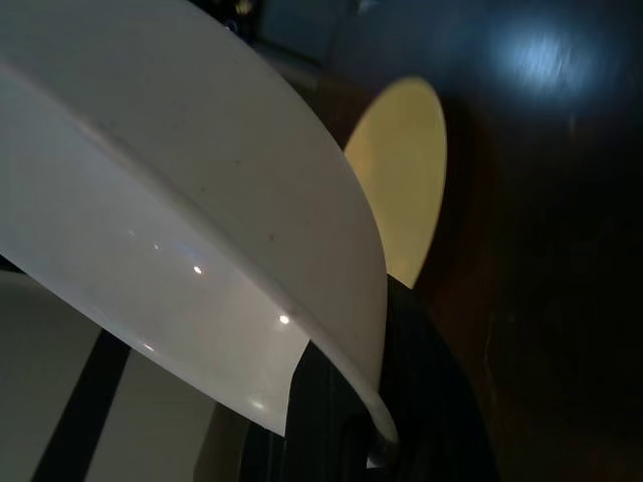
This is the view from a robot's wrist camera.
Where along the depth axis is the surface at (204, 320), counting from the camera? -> Roughly 7.5 in.
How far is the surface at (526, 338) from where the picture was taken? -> Roughly 6.7 in.
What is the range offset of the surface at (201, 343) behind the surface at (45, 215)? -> Roughly 1.0 in.
